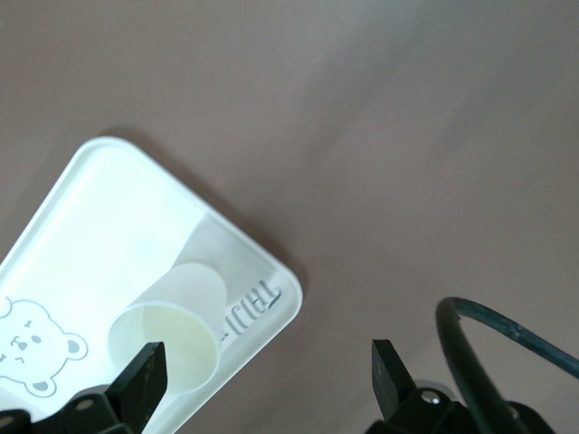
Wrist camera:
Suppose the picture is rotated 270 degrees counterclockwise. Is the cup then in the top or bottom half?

Top.

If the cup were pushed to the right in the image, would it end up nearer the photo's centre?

Yes.

